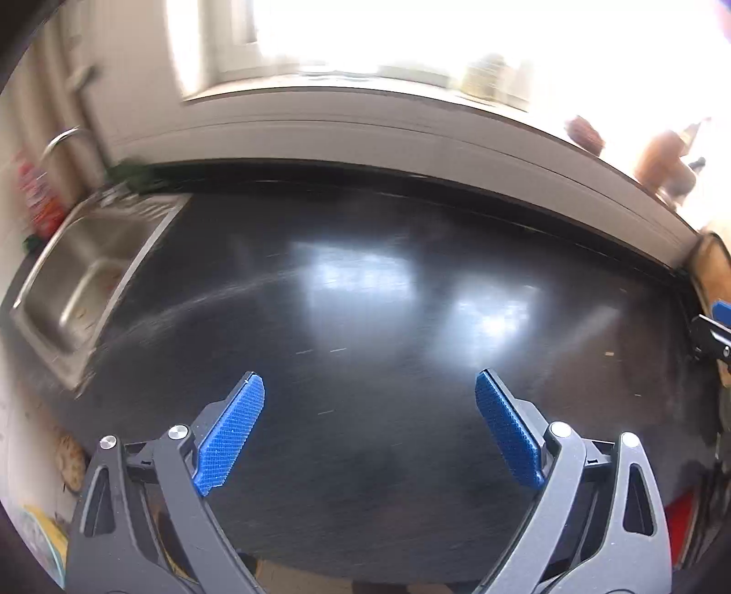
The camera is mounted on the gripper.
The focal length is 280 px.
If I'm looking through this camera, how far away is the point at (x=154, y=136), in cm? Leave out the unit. 38.1
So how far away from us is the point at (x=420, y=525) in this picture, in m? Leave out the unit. 0.190
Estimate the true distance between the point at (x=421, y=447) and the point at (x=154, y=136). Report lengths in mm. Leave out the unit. 696
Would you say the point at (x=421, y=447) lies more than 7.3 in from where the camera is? yes
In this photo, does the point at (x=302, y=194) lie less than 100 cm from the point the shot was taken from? yes
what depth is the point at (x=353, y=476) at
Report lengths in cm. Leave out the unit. 21.6
